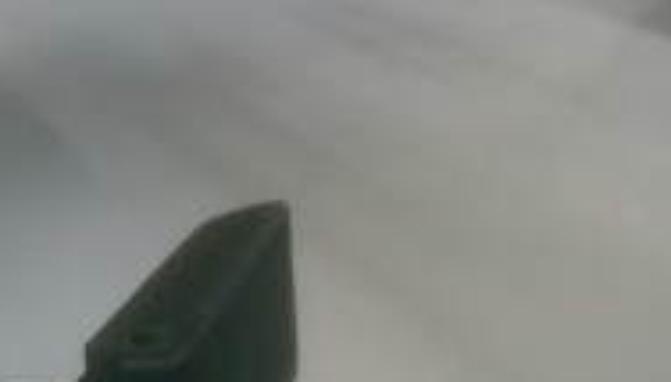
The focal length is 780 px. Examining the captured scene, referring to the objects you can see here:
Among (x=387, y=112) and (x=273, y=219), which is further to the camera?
(x=387, y=112)

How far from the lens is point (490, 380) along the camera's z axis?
19.5cm

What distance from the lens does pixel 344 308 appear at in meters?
0.23

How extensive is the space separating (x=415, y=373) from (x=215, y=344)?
0.13m

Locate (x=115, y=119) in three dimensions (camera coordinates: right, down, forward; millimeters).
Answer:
(-87, -29, 334)

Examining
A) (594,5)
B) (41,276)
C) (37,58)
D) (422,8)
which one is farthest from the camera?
(37,58)

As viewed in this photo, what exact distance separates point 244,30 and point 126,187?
0.371 feet

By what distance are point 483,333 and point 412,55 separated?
0.15 meters

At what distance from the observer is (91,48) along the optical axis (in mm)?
391

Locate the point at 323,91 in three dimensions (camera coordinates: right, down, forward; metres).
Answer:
(-0.004, -0.040, 0.319)

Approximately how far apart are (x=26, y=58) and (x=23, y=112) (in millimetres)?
51

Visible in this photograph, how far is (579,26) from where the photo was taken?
31.9cm

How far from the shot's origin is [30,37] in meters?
0.41

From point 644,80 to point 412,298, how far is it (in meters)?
0.13

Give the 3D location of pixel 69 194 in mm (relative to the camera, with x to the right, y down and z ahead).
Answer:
(-95, 1, 301)

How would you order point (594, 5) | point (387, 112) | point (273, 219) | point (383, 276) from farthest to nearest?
point (594, 5) > point (387, 112) > point (383, 276) > point (273, 219)

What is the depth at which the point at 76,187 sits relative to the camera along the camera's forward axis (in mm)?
302

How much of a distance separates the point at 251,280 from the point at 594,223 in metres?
0.17

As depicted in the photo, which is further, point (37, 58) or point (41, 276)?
point (37, 58)

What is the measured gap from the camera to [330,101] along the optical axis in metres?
0.31

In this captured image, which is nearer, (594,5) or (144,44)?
(594,5)

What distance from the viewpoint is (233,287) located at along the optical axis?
0.08 metres

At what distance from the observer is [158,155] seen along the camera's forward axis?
308 mm
